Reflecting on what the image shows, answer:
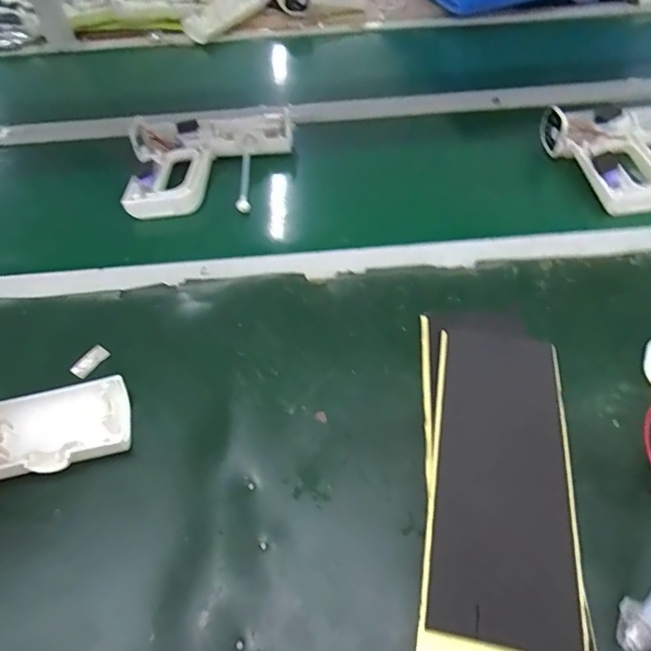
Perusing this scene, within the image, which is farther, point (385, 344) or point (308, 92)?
point (308, 92)

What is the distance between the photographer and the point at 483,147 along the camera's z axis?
2.913 feet

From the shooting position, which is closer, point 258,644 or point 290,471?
point 258,644

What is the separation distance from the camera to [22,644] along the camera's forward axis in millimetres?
311

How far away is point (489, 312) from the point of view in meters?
0.462

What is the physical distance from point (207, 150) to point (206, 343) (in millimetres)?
315

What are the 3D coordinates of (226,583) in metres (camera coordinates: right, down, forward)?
(-0.067, 0.175, 0.328)

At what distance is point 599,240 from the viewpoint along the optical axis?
528 millimetres

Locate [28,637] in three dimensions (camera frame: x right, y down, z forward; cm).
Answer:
(-19.3, 20.3, 31.4)

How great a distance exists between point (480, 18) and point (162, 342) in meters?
0.939

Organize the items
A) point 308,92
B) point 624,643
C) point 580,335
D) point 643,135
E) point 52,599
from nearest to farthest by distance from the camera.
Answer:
1. point 624,643
2. point 52,599
3. point 580,335
4. point 643,135
5. point 308,92

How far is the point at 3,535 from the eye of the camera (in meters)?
0.356

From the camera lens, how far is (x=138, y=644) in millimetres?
307

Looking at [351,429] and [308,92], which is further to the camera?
[308,92]

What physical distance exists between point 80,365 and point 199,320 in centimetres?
11.4

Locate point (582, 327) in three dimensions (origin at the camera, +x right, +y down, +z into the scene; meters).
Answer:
(0.238, 0.001, 0.447)

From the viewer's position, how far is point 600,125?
64.0cm

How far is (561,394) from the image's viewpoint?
1.304 ft

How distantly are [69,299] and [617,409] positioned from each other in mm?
519

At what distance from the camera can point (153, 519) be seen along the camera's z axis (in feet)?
1.169

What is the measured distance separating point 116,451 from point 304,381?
0.163 metres

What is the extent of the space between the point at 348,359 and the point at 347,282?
90mm

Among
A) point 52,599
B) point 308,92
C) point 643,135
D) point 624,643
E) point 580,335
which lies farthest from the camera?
point 308,92
